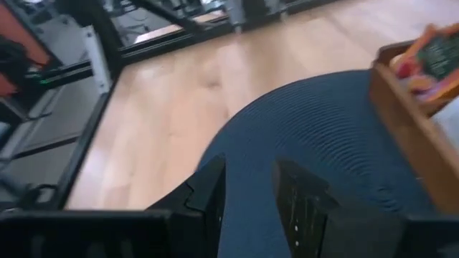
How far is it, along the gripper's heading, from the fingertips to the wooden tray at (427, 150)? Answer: Roughly 76 millimetres
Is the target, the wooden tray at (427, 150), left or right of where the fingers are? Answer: Right
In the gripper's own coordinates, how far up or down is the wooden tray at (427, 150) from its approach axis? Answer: Down 28 millimetres
